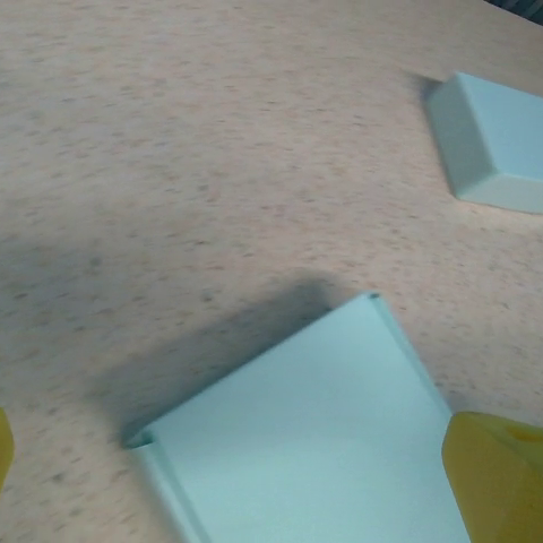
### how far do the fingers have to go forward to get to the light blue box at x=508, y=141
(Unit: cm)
30.8

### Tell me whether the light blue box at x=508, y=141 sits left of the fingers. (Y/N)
N

